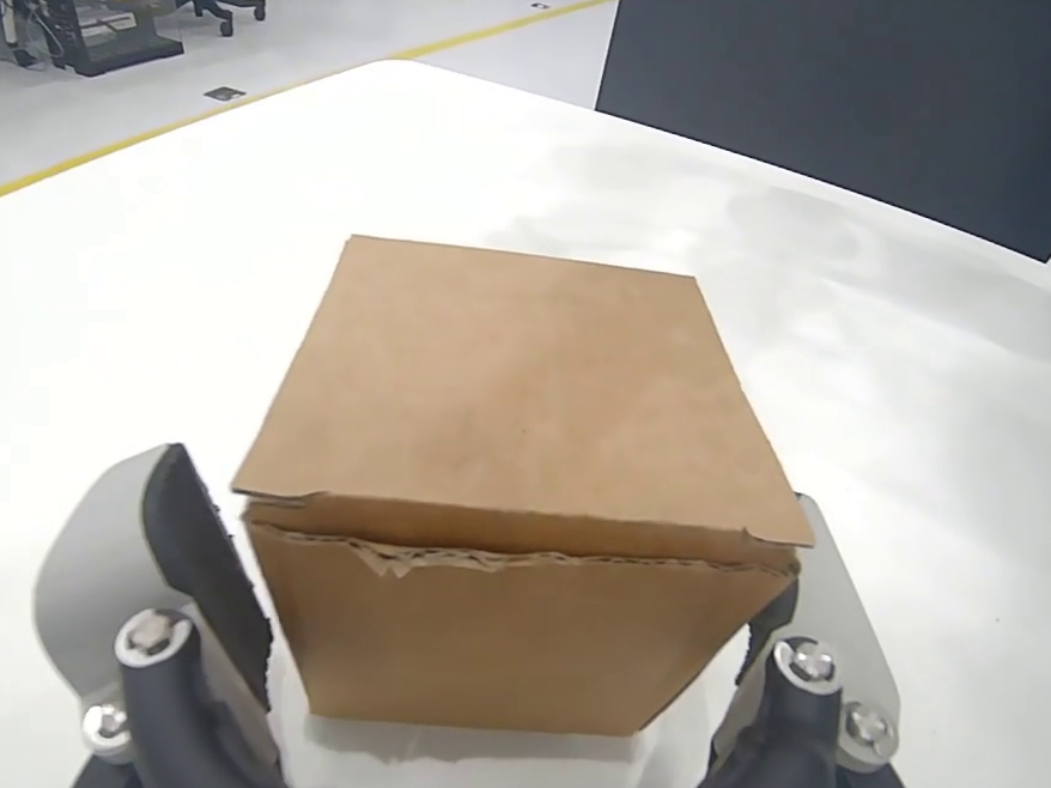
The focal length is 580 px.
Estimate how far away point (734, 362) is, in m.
0.258
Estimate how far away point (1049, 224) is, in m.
0.754
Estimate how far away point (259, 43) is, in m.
2.534
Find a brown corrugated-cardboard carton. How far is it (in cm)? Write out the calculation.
Location: (511, 478)
Opposite edges: (243, 465), (808, 527)
Apparent size = √((808 - 243)² + (527 - 465)²) = 568 px
Real size ≈ 8.6 cm
Depth = focal length · real size / apparent size = 580 · 8.6 / 568 = 8.8 cm
